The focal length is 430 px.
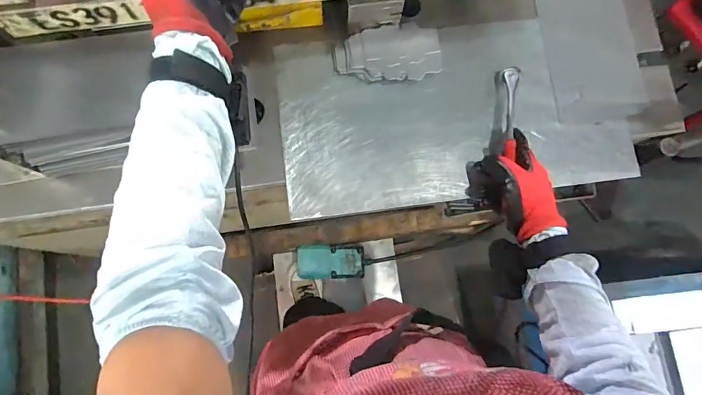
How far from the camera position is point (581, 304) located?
0.446 m

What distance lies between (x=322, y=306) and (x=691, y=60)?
3.804 ft

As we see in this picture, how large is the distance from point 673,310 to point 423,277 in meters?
0.774

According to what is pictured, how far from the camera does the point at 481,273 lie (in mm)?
1506

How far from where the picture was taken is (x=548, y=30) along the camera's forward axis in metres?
0.657

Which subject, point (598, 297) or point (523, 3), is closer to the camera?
point (598, 297)

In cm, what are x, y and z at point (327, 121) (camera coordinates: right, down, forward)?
(-3.5, -11.1, 63.1)

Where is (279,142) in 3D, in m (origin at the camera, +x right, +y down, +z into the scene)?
(-0.104, -0.080, 0.625)

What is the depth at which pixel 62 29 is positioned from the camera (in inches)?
21.42

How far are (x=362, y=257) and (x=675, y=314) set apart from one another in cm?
98.9

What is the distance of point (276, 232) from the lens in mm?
1330

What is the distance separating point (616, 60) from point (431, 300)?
940mm

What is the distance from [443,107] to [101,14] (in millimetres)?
466

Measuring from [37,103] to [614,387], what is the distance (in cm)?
68.5

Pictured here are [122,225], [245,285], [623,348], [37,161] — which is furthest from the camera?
[245,285]

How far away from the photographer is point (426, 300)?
4.604 ft

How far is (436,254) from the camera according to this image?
4.821ft

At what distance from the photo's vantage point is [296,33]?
64.8 cm

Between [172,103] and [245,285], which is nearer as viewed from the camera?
[172,103]

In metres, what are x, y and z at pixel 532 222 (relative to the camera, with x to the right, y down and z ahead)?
(0.213, 0.029, 0.507)

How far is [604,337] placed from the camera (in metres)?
0.419

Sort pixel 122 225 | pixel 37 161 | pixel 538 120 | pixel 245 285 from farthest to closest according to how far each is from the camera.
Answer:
pixel 245 285, pixel 538 120, pixel 37 161, pixel 122 225

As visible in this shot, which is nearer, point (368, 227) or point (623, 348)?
point (623, 348)
